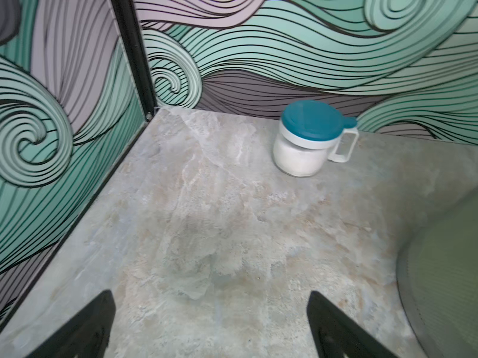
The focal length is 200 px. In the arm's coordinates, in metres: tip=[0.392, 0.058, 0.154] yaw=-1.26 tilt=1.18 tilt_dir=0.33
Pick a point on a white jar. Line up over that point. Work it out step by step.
White jar: at (309, 139)
Where the gripper would land: (214, 339)
Offset right in the picture ≈ 0.134 m
Offset up in the picture ≈ 0.193 m
Picture right, in the arm's axes = (cos(yaw), sin(yaw)) = (cos(-1.26), sin(-1.26)) = (0.306, -0.952)
Picture up, in the arm's axes = (-sin(yaw), cos(yaw)) = (0.952, 0.306)
Move = offset right * picture right + offset up * picture up = 0.134 * (0.306, -0.952) + 0.193 * (0.952, 0.306) = (0.225, -0.069) m
Goal = tip + move = (0.392, 0.058) + (0.225, -0.069) = (0.617, -0.011) m
Distance to move = sqrt(0.225^2 + (-0.069)^2) = 0.235 m
Lined up before moving (within 0.02 m)? 0.235 >= 0.02, so no
